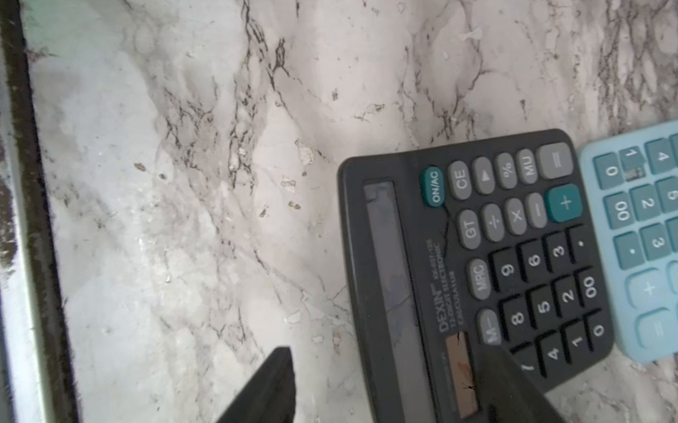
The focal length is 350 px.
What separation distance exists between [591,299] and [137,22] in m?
0.253

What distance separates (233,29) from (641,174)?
0.752 ft

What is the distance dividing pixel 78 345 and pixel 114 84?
10.1 centimetres

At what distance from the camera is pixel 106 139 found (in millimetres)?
157

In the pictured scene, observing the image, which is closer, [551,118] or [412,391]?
[412,391]

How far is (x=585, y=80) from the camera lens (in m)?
0.189

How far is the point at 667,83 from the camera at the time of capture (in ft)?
0.648

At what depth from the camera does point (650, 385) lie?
19.4cm

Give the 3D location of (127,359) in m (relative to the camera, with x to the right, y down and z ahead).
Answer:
(-0.085, 0.055, 0.159)

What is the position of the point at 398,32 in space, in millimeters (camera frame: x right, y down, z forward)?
(33, -90, 174)

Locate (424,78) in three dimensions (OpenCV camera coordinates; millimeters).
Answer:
(47, -67, 176)

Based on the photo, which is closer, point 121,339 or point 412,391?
point 412,391

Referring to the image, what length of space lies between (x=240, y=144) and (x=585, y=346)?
0.194 metres

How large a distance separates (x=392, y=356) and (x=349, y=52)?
13.2cm

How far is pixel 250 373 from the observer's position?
0.165 meters

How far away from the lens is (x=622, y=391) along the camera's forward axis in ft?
0.628

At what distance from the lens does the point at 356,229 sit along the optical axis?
126 millimetres

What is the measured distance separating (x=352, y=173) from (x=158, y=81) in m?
0.100

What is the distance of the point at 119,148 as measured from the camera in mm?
158

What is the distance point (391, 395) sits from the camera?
128 mm

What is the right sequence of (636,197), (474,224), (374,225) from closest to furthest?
(374,225)
(474,224)
(636,197)

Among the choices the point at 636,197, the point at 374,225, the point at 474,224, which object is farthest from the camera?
the point at 636,197

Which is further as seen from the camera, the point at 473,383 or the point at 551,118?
the point at 551,118
